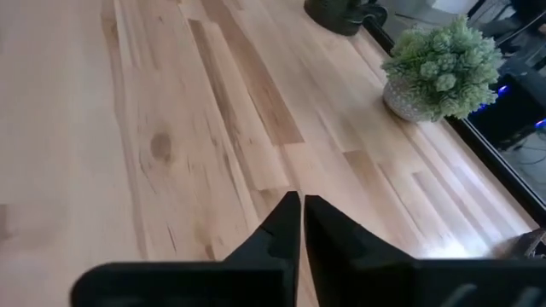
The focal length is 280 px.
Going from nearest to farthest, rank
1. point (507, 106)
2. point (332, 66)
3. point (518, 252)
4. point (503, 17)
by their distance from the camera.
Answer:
point (518, 252) < point (332, 66) < point (507, 106) < point (503, 17)

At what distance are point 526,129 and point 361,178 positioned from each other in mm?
2875

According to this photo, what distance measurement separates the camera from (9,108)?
214mm

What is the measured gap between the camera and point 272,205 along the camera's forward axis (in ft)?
0.81

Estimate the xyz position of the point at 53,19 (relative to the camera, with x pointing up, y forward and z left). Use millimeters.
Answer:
(144, 289, 236)

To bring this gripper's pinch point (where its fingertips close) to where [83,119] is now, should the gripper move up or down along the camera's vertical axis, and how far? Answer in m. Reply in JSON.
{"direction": "up", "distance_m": 0.049}

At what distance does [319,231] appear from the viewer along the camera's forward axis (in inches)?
3.08

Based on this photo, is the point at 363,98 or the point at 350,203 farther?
the point at 363,98

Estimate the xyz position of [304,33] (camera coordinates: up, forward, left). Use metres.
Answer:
(0.218, 0.491, -0.047)

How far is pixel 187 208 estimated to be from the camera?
216 millimetres

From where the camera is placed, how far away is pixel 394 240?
276 millimetres

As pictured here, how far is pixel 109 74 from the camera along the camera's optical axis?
0.27 meters

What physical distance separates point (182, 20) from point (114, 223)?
0.30 meters

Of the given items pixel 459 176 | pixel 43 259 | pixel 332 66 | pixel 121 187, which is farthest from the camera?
pixel 332 66

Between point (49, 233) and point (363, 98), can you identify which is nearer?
point (49, 233)

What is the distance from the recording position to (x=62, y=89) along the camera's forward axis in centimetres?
24.2

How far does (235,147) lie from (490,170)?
41.5 centimetres

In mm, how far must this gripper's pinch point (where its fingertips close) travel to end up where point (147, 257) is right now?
134

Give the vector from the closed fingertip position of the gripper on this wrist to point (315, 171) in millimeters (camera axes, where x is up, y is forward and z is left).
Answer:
(2, 184, -28)

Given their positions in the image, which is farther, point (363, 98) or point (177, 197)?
point (363, 98)

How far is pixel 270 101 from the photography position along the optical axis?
33.9 cm

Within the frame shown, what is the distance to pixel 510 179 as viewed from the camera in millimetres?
423

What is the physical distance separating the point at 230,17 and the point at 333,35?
0.21 m

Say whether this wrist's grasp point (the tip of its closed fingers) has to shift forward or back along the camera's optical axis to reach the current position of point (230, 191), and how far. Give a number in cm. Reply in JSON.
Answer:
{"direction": "forward", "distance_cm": 13.1}

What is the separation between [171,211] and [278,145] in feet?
0.43

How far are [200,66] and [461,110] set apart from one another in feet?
1.10

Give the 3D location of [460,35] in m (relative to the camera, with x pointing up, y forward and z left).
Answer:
(0.148, 0.336, -0.222)
